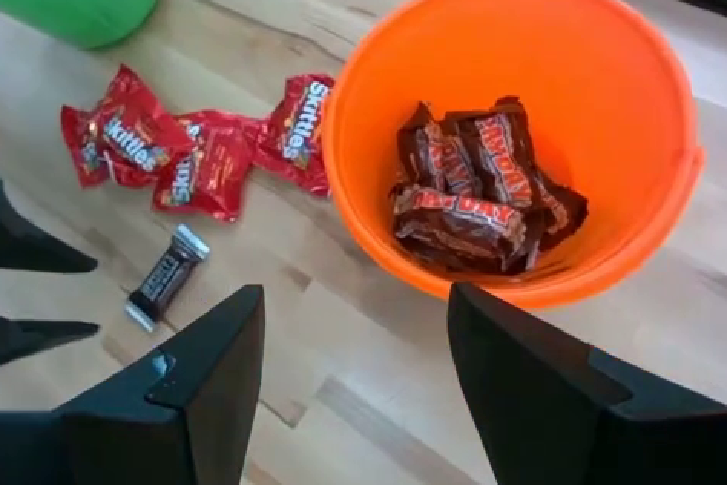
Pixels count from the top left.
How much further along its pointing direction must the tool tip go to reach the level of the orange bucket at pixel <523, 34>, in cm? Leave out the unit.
16.2

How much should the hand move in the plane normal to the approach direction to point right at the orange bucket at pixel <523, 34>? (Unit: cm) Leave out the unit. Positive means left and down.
[-8.7, -5.8]

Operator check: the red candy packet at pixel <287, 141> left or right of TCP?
left

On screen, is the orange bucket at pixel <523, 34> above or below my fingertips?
above

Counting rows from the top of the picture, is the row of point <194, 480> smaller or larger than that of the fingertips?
larger

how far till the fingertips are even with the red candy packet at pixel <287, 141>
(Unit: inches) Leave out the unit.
9.8

